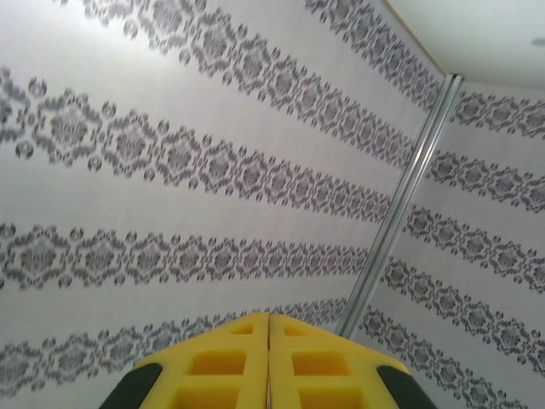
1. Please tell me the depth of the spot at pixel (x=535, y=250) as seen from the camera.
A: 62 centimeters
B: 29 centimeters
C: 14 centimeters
A
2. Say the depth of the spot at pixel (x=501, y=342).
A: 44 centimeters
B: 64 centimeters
B
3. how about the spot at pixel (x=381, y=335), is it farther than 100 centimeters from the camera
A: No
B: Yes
A
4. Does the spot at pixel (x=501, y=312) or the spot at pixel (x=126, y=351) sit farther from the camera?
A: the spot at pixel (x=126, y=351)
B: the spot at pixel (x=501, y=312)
B
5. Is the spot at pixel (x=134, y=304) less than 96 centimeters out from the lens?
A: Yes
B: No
A
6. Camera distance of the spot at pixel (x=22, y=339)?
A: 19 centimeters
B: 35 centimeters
B
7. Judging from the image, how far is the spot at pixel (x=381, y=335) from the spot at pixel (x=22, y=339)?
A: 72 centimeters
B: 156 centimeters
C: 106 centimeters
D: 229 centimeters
A
